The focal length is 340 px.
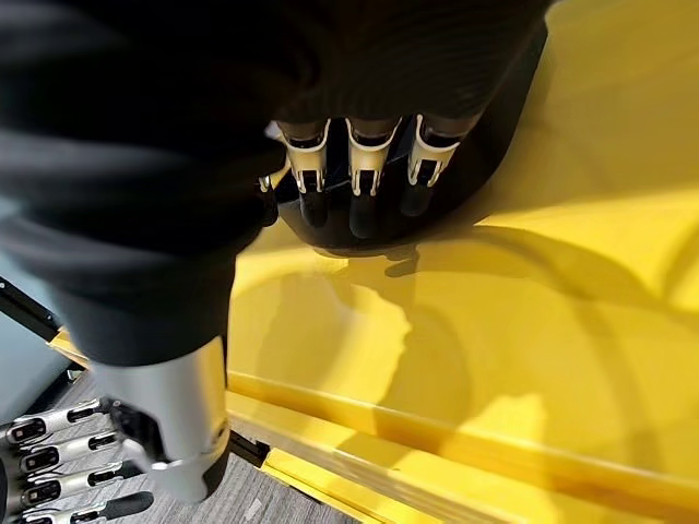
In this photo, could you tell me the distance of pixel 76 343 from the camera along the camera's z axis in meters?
0.063

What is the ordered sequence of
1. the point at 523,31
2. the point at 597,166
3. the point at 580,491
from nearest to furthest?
the point at 523,31 → the point at 580,491 → the point at 597,166

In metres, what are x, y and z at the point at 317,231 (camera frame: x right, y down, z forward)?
(-0.008, -0.025, 0.185)

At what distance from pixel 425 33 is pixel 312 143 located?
0.070 metres

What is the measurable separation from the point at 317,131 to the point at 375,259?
0.081 m

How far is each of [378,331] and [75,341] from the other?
110 mm

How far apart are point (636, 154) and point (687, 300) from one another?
0.234 ft

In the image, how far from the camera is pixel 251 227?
6.2cm

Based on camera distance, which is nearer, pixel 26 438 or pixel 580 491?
pixel 580 491

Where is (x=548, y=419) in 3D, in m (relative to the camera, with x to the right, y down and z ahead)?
(0.059, 0.039, 0.095)

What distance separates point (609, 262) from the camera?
0.114 m

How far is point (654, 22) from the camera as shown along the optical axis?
0.178 m

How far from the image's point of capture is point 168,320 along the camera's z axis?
6.1 centimetres

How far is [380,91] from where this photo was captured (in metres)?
0.072

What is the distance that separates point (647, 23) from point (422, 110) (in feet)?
0.671

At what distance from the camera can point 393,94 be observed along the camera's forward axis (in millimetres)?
73

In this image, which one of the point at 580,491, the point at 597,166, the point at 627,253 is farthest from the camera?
the point at 597,166

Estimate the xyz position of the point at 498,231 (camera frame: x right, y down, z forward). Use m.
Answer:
(0.071, -0.020, 0.148)

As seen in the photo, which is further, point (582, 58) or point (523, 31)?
point (582, 58)

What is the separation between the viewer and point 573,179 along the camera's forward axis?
0.472 ft

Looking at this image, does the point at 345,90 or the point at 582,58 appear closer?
the point at 345,90

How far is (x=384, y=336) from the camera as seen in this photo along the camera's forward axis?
145 millimetres

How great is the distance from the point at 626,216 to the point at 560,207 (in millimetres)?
22
